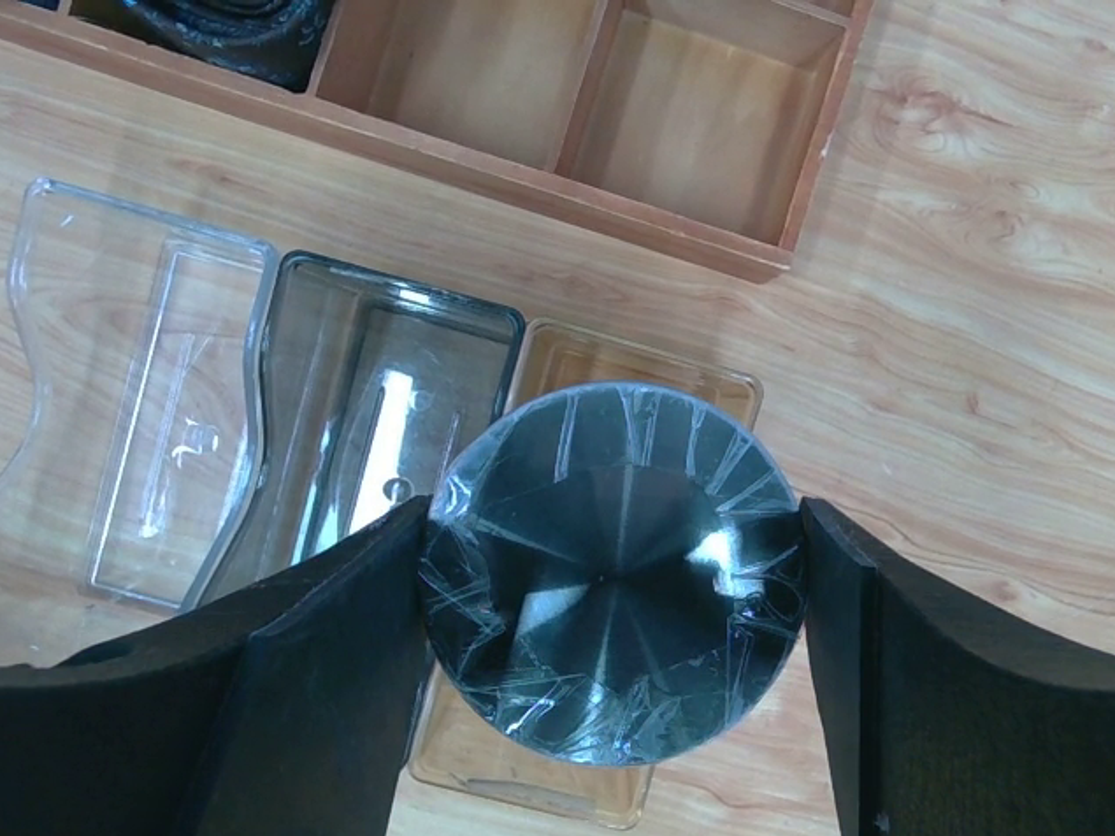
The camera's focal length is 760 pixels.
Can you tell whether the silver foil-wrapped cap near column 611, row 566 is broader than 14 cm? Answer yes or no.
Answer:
No
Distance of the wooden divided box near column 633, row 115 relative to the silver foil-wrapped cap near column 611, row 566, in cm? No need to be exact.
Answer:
Approx. 23 cm
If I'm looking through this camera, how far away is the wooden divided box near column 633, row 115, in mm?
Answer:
Approx. 303 mm
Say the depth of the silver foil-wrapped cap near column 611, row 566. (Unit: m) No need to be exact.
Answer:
Approx. 0.13 m
